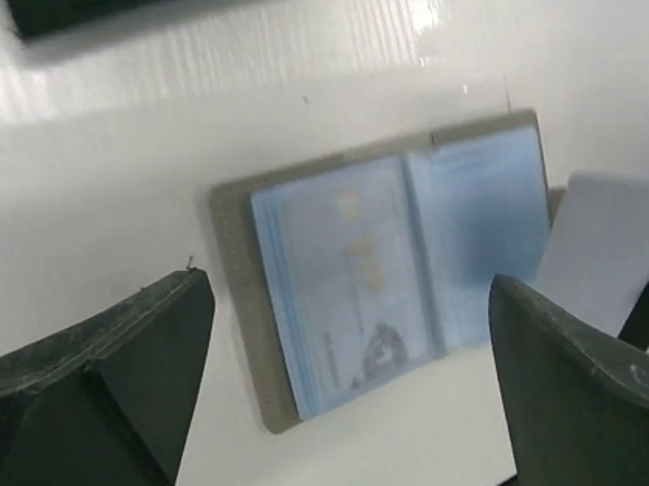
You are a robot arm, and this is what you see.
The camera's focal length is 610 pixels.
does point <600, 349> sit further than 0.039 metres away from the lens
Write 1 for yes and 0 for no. 1
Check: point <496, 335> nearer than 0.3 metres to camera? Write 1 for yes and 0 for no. 1
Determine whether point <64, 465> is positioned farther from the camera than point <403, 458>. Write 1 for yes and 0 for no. 0
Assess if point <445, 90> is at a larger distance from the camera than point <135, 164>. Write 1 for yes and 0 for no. 1
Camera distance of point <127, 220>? 0.219 metres
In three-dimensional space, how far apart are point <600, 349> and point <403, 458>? 0.212 metres
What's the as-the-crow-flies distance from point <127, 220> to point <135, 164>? 0.020 metres
